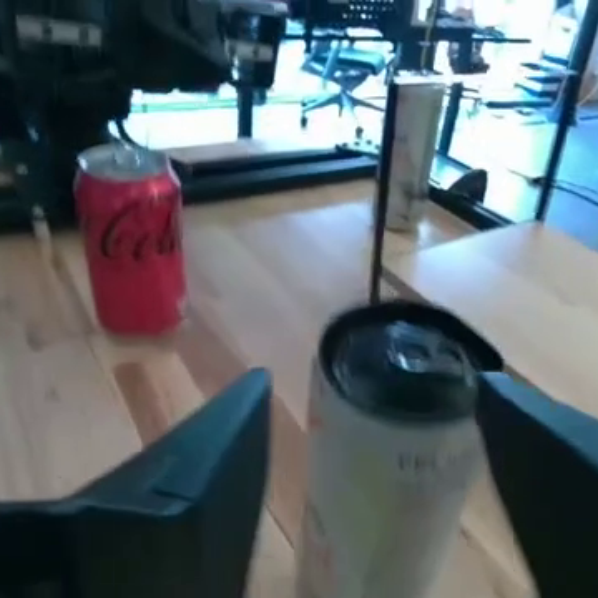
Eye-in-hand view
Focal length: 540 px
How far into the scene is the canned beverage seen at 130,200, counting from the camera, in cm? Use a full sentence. The z-distance from the camera to the canned beverage seen at 130,200 is 32.8 cm.
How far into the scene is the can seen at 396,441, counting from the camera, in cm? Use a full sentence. The z-distance from the camera to the can seen at 396,441 is 13.5 cm.
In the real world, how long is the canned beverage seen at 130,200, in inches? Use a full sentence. Physically, the canned beverage seen at 130,200 is about 5.0 in in length.
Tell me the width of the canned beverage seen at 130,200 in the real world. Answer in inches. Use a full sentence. The real-world width of the canned beverage seen at 130,200 is close to 2.3 in.
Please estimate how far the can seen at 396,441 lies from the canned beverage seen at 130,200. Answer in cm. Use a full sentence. Between the can seen at 396,441 and the canned beverage seen at 130,200, the distance is 25.8 cm.
